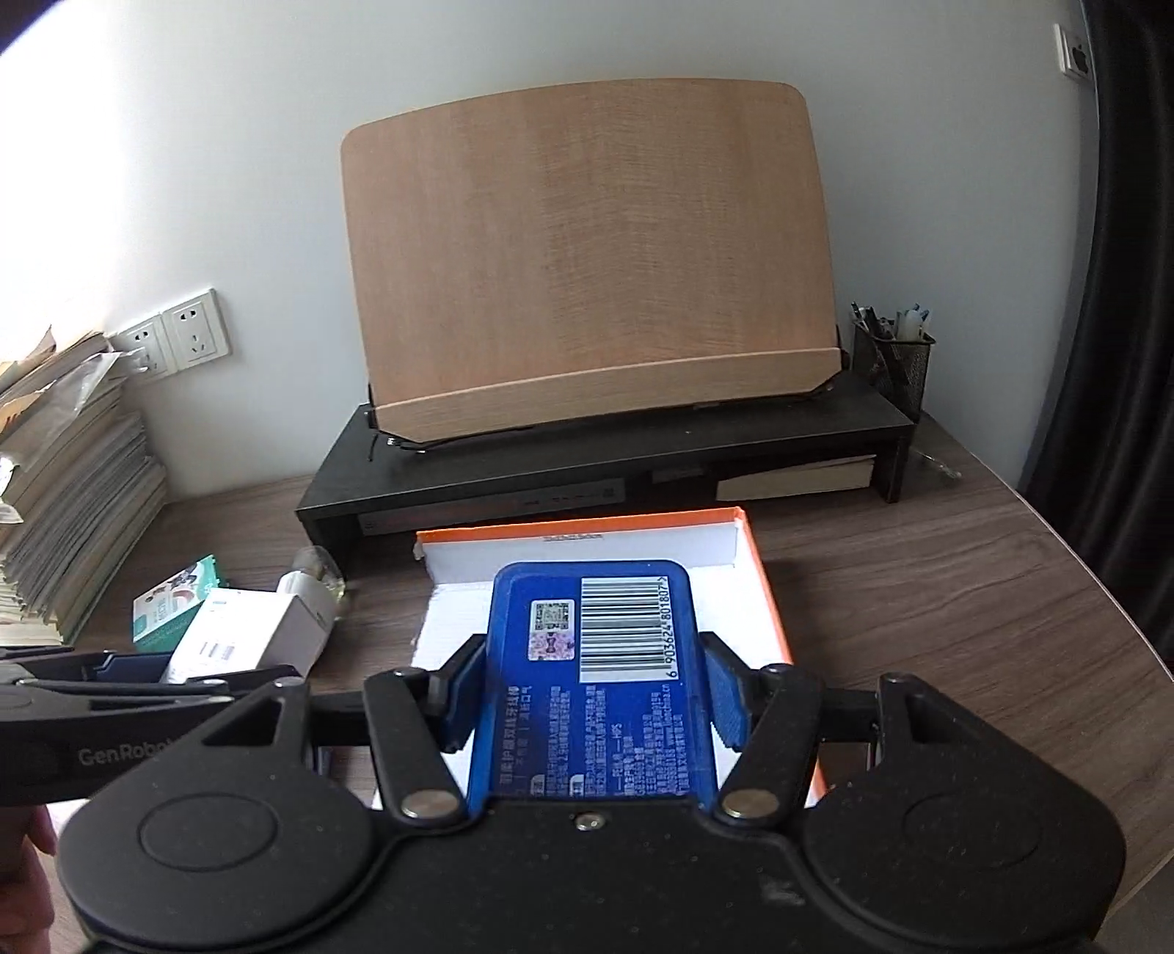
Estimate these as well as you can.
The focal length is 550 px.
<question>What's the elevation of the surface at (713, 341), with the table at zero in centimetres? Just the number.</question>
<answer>12.6</answer>
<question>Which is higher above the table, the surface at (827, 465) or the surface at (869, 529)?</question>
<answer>surface at (827, 465)</answer>
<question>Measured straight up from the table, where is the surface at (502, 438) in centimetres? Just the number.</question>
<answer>7.5</answer>
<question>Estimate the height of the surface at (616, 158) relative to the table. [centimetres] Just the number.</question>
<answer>27.7</answer>
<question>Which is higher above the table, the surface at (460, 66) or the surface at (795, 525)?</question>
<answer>surface at (460, 66)</answer>
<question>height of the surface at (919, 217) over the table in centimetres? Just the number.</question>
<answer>21.9</answer>
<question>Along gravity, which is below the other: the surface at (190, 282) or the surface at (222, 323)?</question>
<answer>surface at (222, 323)</answer>
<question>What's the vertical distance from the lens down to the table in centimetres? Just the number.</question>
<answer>27.1</answer>
